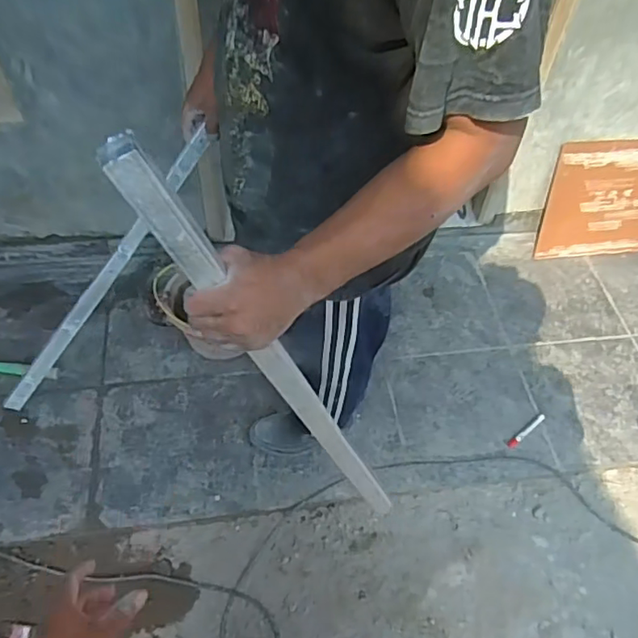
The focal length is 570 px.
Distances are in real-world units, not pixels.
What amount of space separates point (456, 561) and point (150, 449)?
2.713ft

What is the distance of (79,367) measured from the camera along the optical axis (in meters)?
1.624

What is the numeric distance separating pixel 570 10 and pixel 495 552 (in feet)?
4.636

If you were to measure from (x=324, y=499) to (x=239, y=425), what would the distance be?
296mm

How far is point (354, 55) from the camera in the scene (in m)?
0.561

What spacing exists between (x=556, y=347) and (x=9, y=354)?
1.636 m

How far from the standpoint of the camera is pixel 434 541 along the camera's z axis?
4.709 ft

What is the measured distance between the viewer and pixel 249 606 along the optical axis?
1349 mm

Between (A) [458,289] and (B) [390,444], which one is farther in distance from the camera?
(A) [458,289]

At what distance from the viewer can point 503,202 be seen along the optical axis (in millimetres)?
2005

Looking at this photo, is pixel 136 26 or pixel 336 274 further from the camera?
pixel 136 26

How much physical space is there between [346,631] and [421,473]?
423mm

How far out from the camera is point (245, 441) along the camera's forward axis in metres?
1.506

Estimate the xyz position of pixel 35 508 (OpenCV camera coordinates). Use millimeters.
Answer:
(-687, 460, 1388)

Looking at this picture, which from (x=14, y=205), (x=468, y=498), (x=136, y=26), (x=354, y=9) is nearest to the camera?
(x=354, y=9)

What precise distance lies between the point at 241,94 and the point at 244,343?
1.002 feet

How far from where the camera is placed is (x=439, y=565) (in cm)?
140.9

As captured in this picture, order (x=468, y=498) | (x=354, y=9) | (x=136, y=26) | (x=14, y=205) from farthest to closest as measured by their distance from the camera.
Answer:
(x=14, y=205) → (x=468, y=498) → (x=136, y=26) → (x=354, y=9)

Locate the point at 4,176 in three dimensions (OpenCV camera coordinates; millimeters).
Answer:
(-872, -395, 1585)

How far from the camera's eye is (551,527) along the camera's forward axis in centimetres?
148.7

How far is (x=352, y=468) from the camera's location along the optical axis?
0.880 m

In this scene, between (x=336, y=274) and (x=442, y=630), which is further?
(x=442, y=630)

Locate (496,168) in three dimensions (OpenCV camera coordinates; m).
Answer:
(0.174, -0.148, 0.561)
